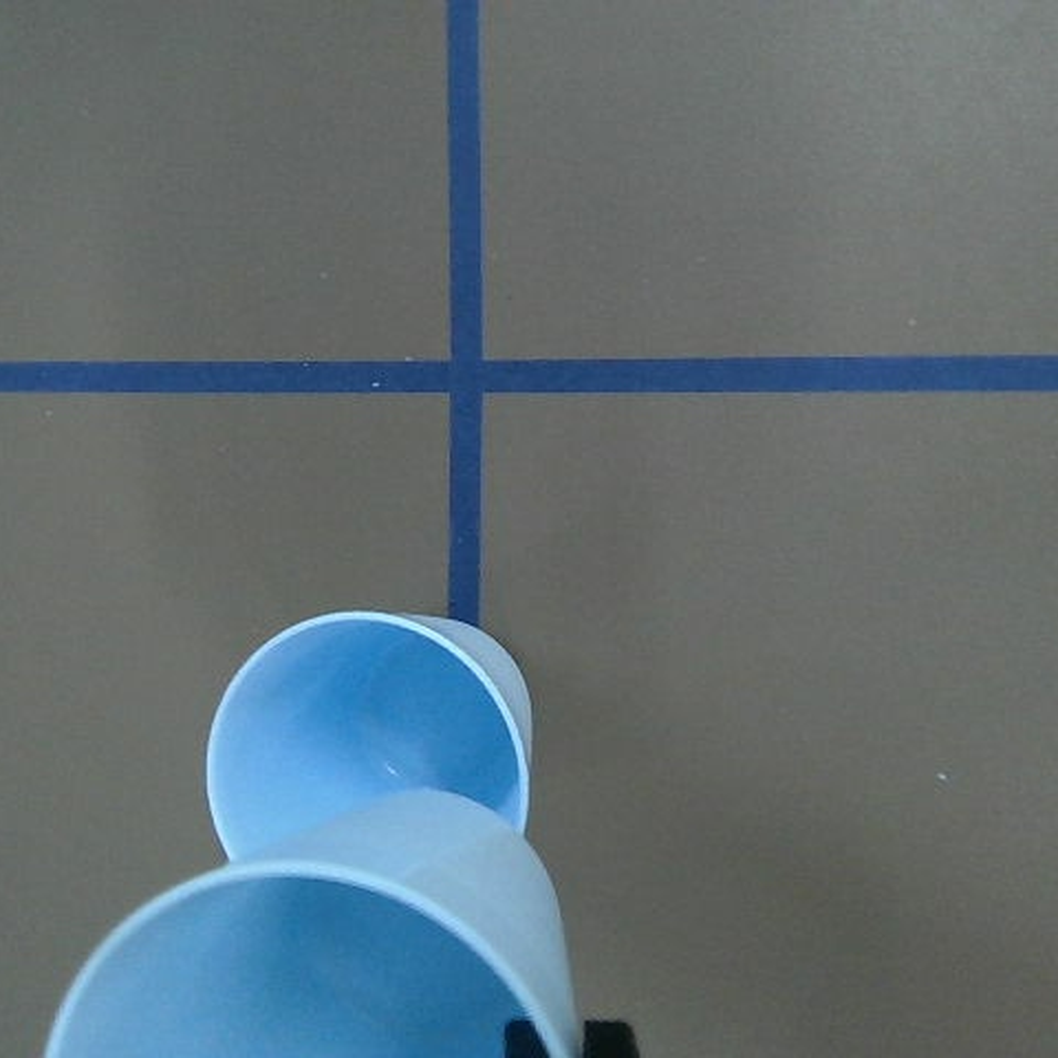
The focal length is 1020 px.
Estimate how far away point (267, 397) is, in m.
0.322
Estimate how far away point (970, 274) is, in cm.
28.4
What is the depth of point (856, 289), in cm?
28.9
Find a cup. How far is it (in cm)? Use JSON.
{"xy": [239, 953], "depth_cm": 19.1}
